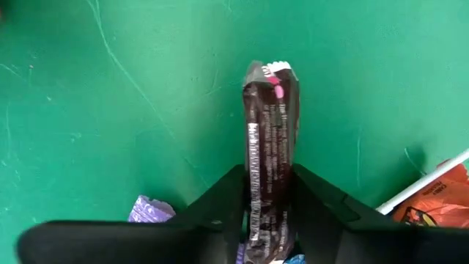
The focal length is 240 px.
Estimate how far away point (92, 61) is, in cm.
9.8
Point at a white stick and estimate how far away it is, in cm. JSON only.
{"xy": [425, 182], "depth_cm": 10.0}
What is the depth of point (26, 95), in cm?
10.0
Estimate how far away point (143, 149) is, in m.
0.105
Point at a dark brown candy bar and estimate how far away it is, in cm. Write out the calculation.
Location: (269, 155)
Opposite edges: (246, 162), (292, 162)
Apparent size = 292 - 246 = 46 px
Real size ~ 1.7 cm
Depth = focal length * real size / apparent size = 240 * 1.7 / 46 = 8.9 cm
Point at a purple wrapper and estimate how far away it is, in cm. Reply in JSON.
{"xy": [148, 210], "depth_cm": 10.2}
